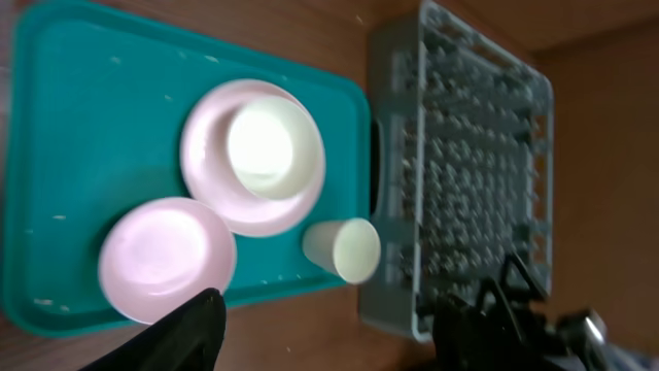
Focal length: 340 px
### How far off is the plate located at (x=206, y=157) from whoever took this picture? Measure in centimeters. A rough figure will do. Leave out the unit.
37

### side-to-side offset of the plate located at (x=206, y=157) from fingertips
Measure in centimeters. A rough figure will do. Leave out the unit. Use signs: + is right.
-14

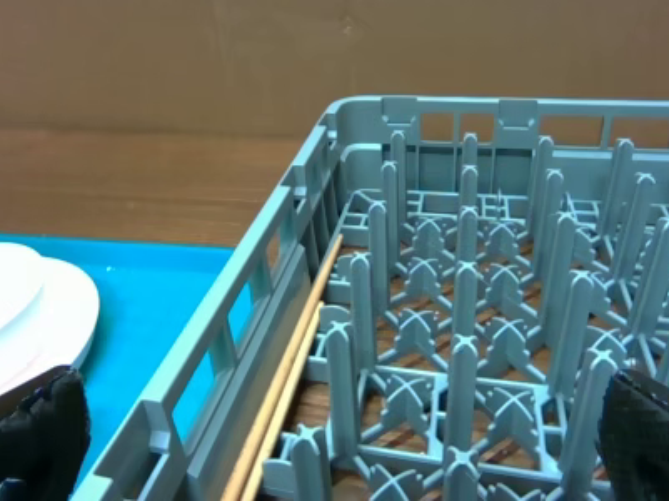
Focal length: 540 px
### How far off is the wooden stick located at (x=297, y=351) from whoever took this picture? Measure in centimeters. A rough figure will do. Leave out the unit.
31

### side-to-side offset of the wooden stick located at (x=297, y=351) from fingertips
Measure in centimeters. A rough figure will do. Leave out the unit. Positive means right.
-3

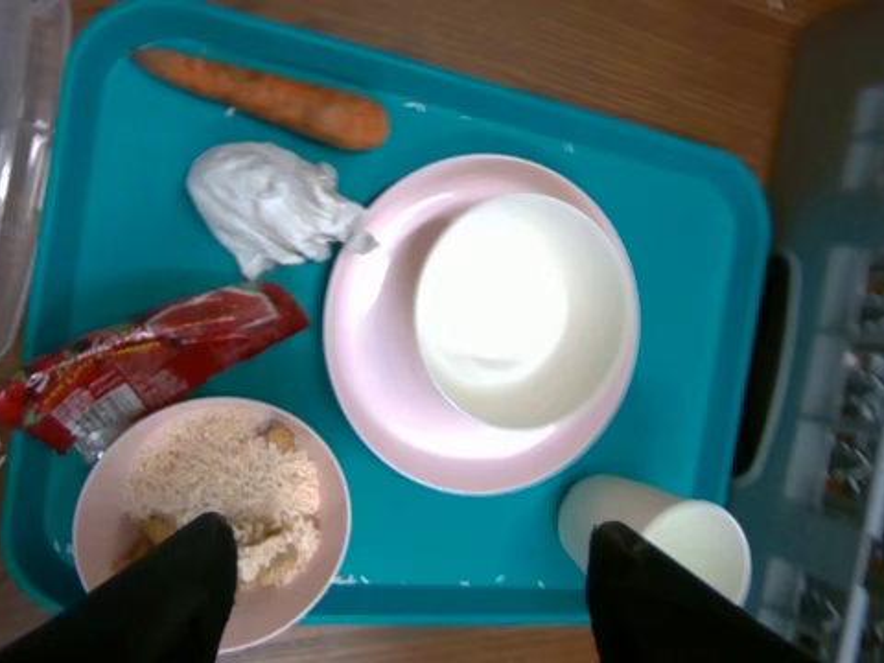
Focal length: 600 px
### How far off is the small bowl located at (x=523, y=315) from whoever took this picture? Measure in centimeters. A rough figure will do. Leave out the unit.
35

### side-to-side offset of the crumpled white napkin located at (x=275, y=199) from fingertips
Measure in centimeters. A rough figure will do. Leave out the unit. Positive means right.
-6

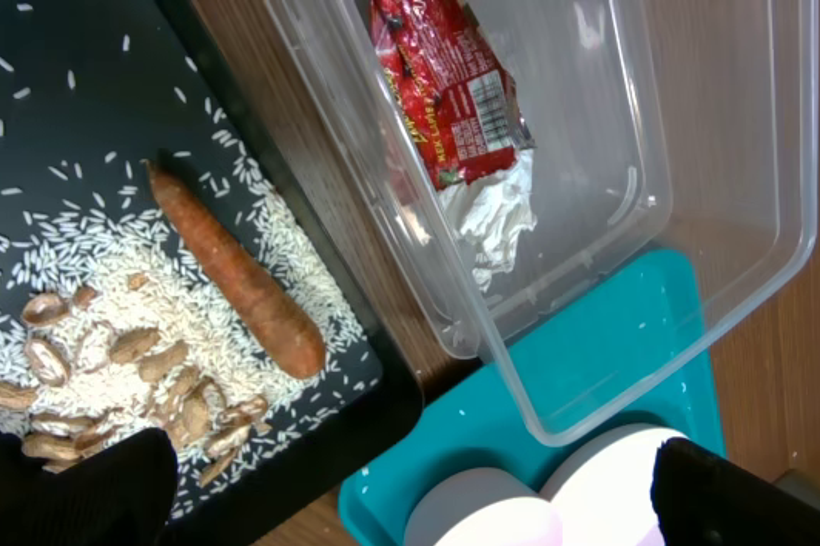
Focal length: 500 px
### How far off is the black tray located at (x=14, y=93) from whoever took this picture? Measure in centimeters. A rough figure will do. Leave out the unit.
20

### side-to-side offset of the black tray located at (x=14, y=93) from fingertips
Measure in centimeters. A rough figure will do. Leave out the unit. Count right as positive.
-16

